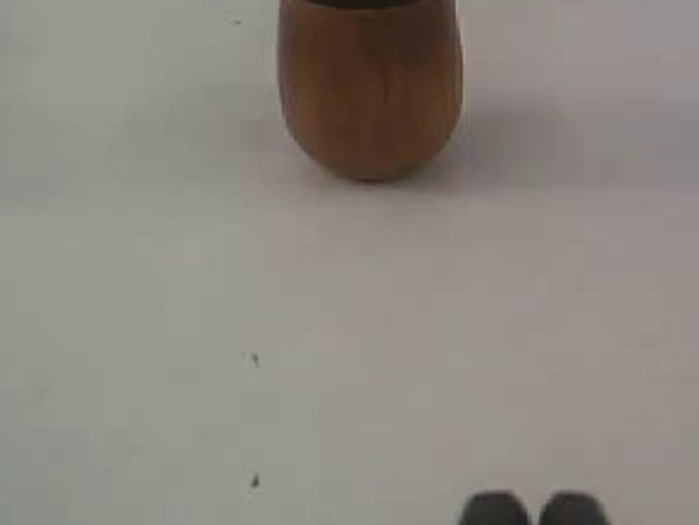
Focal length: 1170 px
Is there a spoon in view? No, there isn't.
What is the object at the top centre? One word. Cup
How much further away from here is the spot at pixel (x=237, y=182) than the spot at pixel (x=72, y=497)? 14.5 centimeters
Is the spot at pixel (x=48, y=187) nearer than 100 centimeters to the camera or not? yes
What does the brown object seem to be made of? Wood
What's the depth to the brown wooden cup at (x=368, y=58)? 45.0 centimeters
